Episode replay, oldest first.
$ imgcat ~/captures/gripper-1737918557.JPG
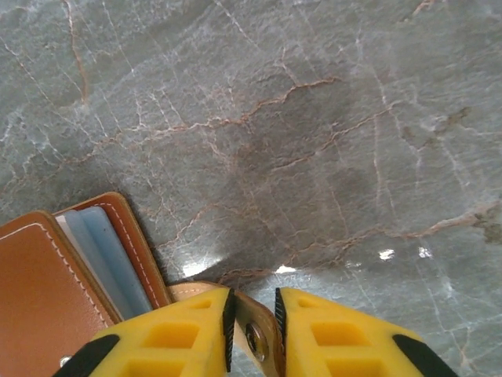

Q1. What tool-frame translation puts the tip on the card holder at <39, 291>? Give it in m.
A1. Left: 0.066 m, up: 0.003 m and forward: 0.001 m.

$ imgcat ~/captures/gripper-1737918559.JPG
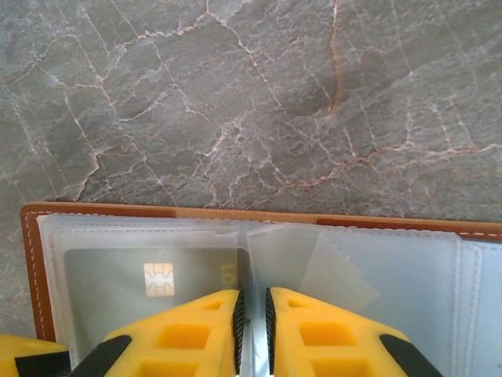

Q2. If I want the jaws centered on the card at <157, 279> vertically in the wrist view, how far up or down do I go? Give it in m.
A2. Up: 0.006 m.

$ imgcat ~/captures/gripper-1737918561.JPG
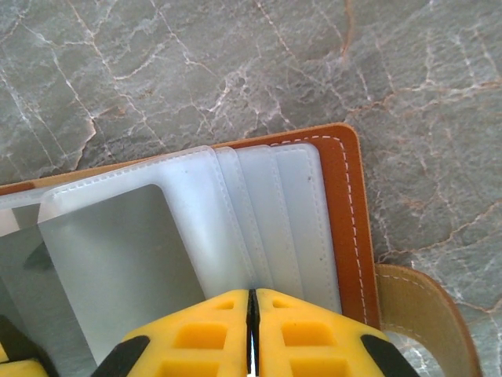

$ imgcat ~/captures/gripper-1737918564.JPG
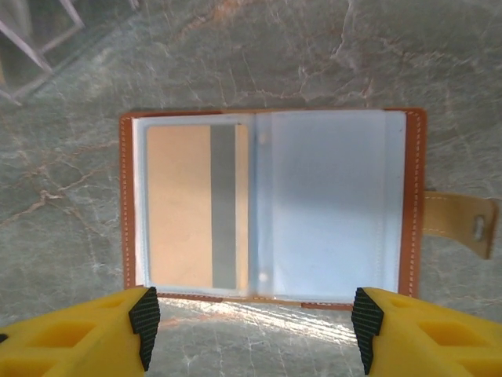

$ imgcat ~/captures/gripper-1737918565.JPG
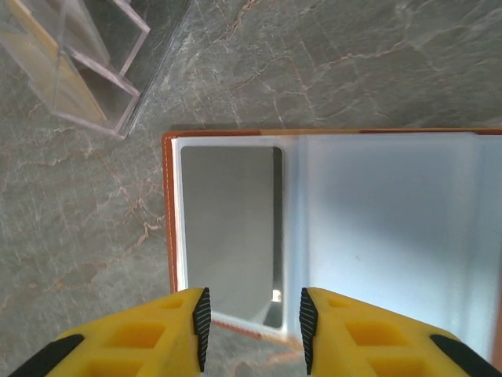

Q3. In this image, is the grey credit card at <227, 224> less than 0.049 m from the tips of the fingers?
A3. No.

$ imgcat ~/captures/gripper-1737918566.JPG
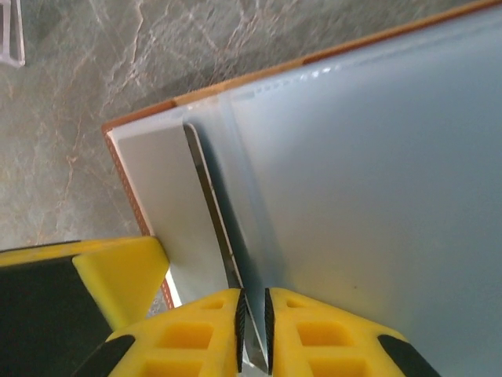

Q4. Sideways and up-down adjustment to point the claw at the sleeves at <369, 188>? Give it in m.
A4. Right: 0.024 m and up: 0.043 m.

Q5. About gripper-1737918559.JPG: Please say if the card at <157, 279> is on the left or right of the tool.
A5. Left.

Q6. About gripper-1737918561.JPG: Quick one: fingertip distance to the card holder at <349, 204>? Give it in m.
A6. About 0.041 m.

